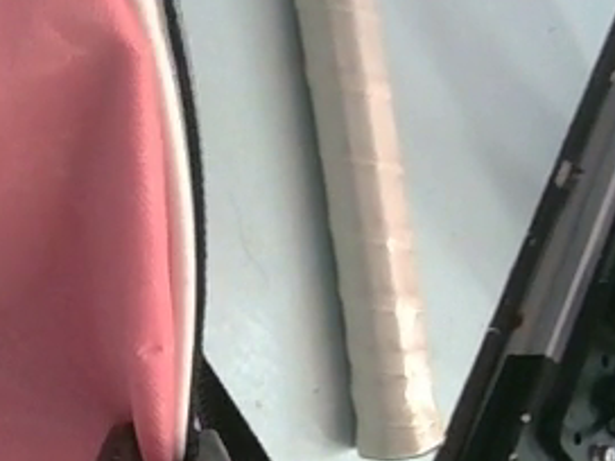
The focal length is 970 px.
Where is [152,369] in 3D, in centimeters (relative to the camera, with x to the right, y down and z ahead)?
(-1.9, 1.7, 11.9)

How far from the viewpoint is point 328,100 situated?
32.1 cm

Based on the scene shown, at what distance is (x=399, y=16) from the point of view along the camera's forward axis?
0.37 meters

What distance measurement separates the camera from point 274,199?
1.035 feet

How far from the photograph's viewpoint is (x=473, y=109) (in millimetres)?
404

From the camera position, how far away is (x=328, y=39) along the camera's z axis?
0.32 m

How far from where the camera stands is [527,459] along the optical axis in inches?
16.12

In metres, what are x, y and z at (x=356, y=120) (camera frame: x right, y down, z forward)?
(0.014, -0.034, 0.320)

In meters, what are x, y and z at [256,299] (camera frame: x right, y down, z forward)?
(-0.017, 0.022, 0.307)

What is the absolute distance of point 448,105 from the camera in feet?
1.28

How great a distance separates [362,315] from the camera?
32.4 cm

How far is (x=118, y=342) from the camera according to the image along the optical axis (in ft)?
0.42
